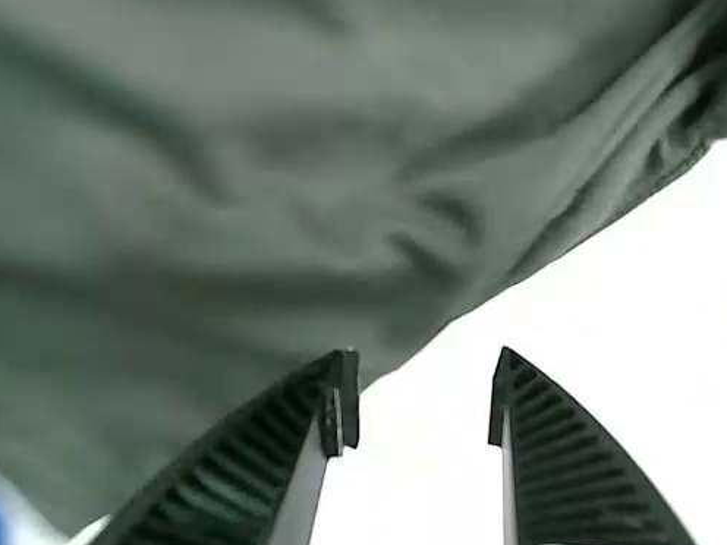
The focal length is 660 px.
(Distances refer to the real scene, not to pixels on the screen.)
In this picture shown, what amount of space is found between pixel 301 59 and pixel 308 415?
8.1 cm

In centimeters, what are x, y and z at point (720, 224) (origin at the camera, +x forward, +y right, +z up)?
(16.3, 9.0, 1.2)

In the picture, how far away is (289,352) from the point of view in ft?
0.591

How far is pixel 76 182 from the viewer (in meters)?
0.158

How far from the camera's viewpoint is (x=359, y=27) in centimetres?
14.6

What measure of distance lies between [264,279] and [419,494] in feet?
0.281

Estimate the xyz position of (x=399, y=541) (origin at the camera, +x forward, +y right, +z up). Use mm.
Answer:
(212, 12, -86)

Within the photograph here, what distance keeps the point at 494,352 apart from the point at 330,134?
0.073 m

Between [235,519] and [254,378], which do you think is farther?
[254,378]

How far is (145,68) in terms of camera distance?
0.147 metres

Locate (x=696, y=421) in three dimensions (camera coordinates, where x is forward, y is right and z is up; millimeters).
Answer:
(190, 98, -44)

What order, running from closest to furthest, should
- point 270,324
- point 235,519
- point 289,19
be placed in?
point 235,519
point 289,19
point 270,324

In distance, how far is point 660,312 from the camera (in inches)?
6.81

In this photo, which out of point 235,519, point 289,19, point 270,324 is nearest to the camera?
point 235,519

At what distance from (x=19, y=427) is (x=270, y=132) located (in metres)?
0.114

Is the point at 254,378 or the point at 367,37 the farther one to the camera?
the point at 254,378

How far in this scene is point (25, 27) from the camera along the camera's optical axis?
14.2 cm

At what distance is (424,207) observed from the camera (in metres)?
0.166

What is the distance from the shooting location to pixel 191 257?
166mm

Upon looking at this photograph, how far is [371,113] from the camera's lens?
0.508 feet

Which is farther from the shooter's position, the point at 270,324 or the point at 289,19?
the point at 270,324

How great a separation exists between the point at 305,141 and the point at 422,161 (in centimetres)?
2.9

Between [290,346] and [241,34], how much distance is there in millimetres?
79
